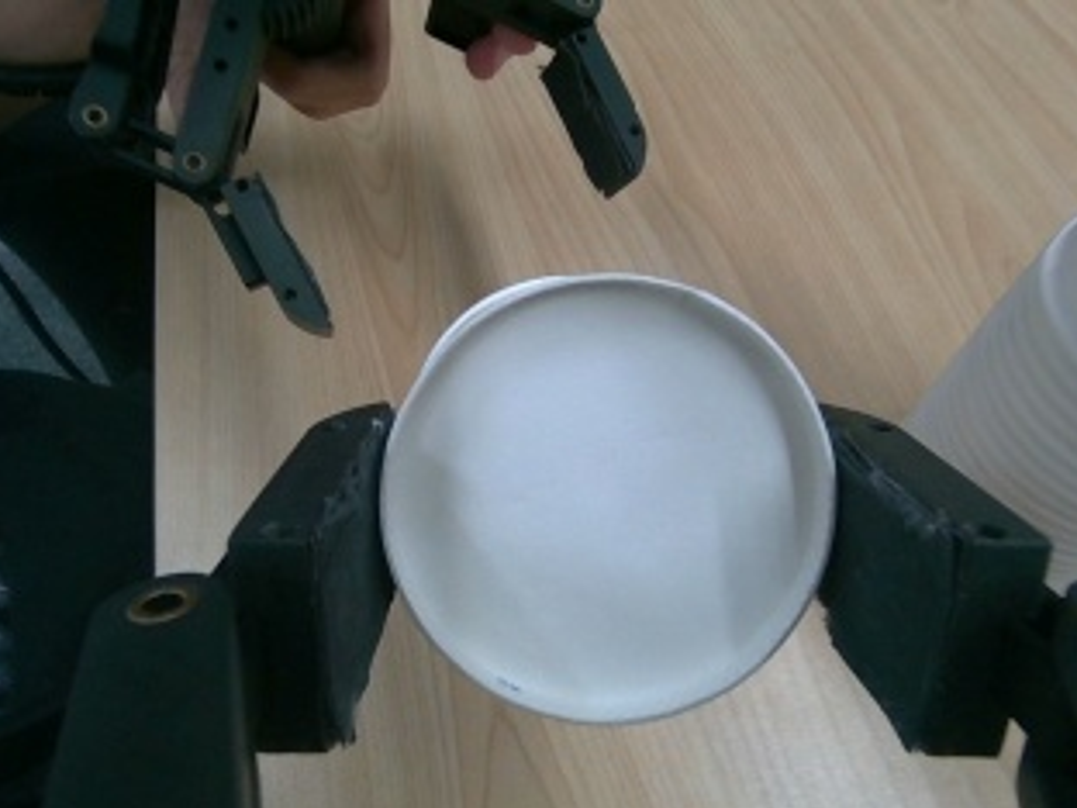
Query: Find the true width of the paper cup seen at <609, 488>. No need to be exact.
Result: 0.05 m
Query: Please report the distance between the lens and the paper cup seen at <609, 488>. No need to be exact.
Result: 0.09 m
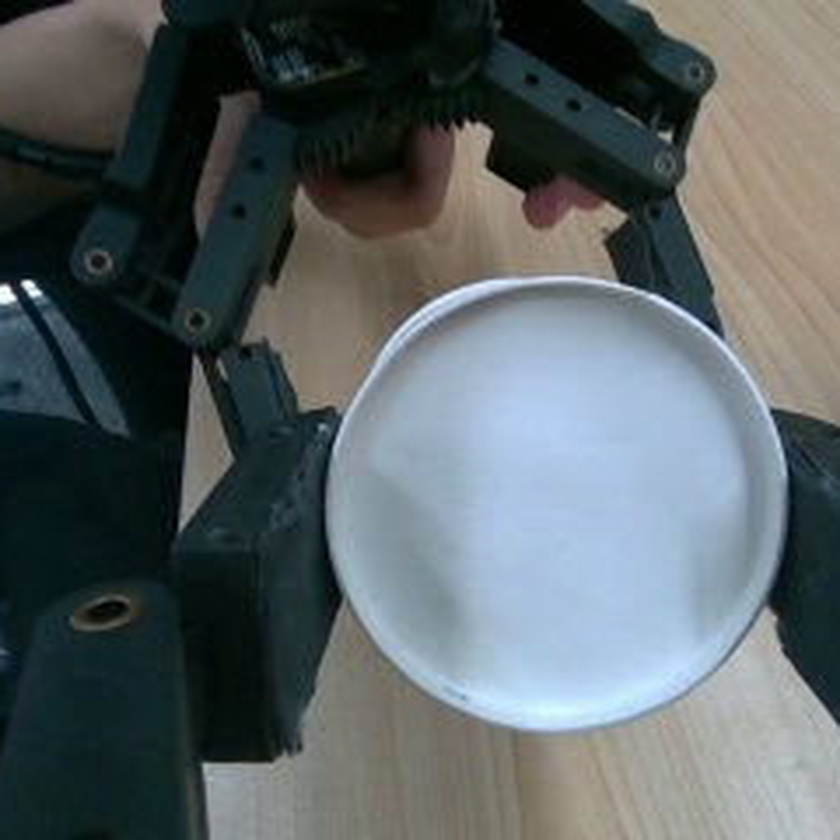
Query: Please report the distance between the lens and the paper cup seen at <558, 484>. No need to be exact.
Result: 0.09 m
